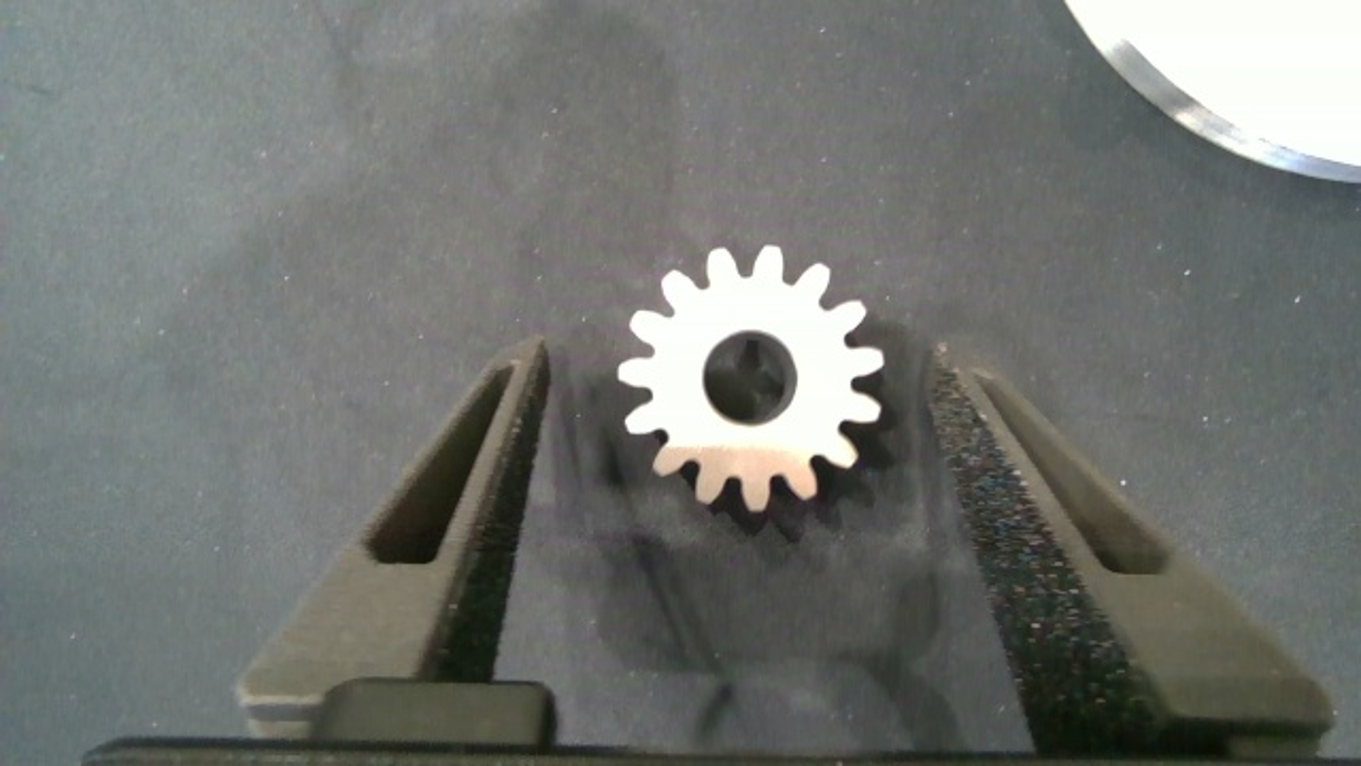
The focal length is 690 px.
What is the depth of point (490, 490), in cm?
8.6
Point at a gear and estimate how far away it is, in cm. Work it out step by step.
Position in the image: (749, 307)
Edges: (750, 277), (750, 507)
Span in pixels = 507 − 277 = 230 px
Actual span ≈ 3.7 cm
Depth = focal length × actual span / span in pixels = 690 × 3.7 / 230 = 11.1 cm
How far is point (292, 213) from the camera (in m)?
0.14
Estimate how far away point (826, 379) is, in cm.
11.1
